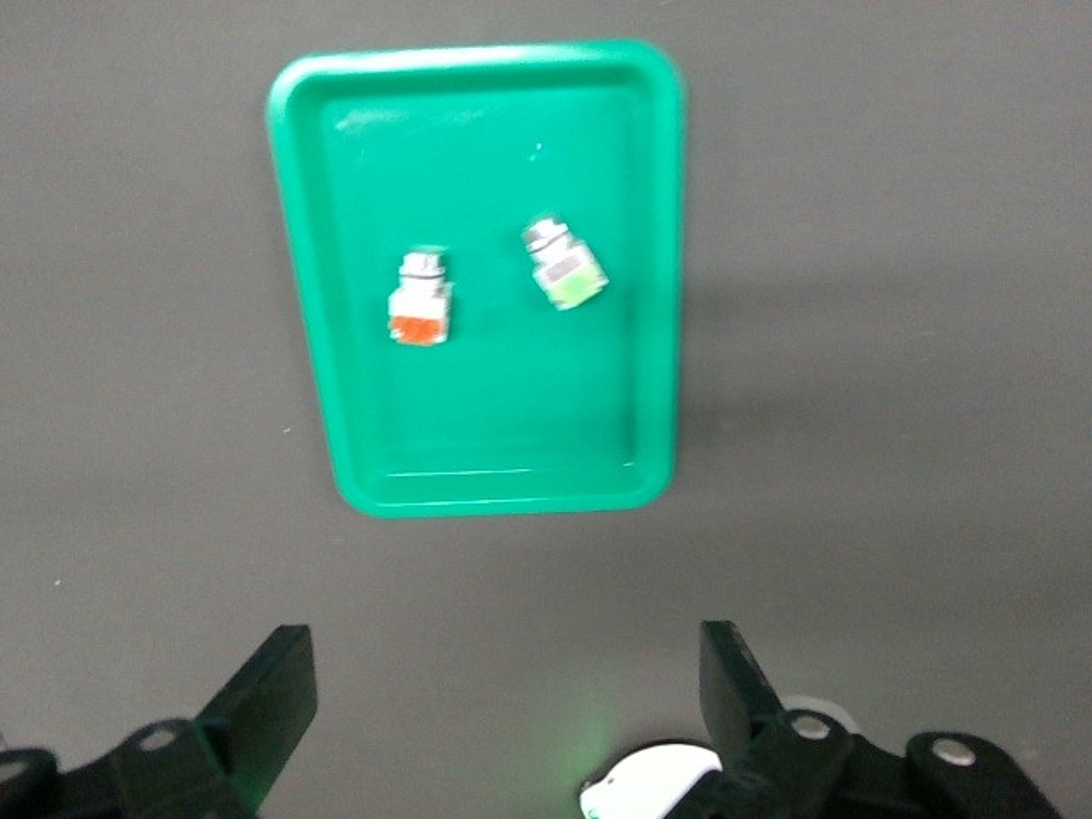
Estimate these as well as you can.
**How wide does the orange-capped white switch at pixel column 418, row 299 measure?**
Something like 4.1 cm.

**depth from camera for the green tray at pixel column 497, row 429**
Maybe 53.2 cm.

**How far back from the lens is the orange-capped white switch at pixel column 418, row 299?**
Somewhere near 46.5 cm.

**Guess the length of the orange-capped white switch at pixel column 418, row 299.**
It comes to about 6.7 cm.

